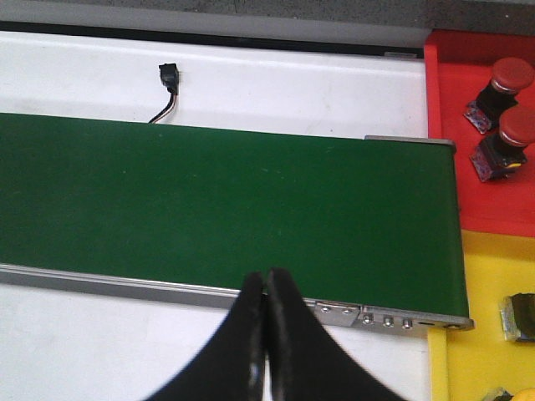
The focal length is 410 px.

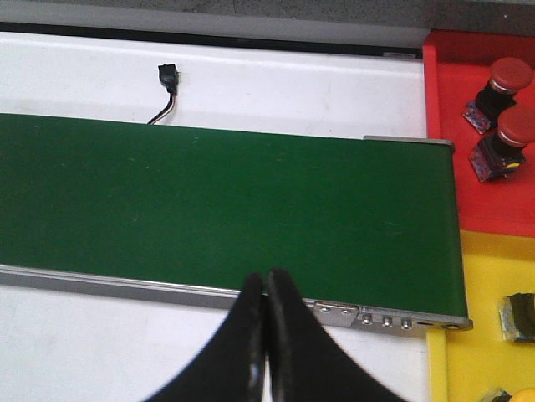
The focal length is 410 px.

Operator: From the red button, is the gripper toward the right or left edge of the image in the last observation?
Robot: left
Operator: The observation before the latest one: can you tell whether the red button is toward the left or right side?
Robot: right
